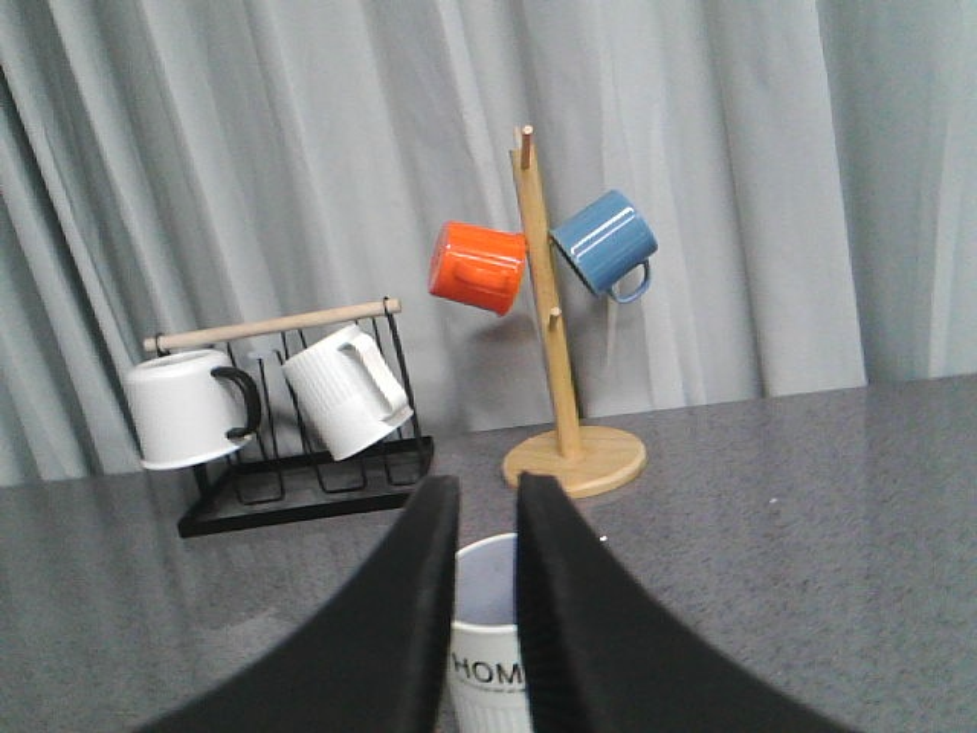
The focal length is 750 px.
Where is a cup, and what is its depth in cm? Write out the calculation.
Location: (605, 240)
Edge pixels: (578, 275), (647, 224)
Size in the image = sqrt((647 - 578)^2 + (275 - 224)^2) = 86 px
Real size ≈ 7.1 cm
Depth = focal length * real size / size in the image = 750 * 7.1 / 86 = 61.9 cm
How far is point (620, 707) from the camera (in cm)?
5.9
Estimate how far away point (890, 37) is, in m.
0.65
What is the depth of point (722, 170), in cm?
72.4
